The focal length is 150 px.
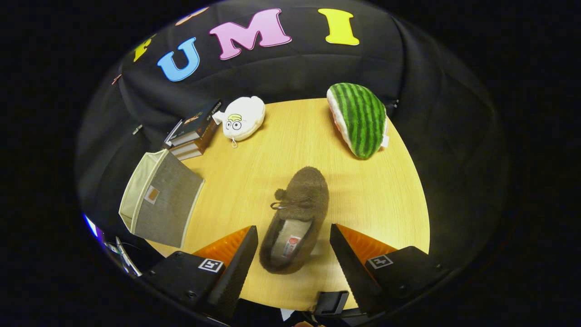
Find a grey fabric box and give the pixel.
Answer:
(161, 204)

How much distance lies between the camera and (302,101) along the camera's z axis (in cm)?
59.9

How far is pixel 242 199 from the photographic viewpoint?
354 millimetres

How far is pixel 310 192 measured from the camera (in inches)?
9.97

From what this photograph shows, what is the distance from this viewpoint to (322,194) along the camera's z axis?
0.253 m

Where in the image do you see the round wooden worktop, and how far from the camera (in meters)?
[386,200], 0.269 meters

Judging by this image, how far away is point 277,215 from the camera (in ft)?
0.801

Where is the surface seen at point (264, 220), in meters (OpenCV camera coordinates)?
(-0.065, 0.128, 0.307)

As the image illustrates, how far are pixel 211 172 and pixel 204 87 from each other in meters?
0.617

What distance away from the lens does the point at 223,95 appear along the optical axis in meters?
0.674

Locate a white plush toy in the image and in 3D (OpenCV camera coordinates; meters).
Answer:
(243,117), at (-0.167, -0.192, 0.438)

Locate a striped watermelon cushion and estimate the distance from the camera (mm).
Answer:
(361, 119), 299 mm

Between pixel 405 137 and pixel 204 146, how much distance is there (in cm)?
111.8

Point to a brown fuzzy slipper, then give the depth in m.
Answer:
[297,218], 0.226 m

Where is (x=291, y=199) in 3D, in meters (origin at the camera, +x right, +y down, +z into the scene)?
(-0.005, 0.059, 0.251)

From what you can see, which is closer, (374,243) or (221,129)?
(374,243)

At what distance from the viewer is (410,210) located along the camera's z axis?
23.6 centimetres

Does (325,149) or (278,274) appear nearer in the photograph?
(278,274)

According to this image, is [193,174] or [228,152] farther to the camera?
[228,152]

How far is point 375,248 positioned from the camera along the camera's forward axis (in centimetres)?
8.7

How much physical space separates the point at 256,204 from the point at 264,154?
6.86 inches

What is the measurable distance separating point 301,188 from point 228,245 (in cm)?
18.1
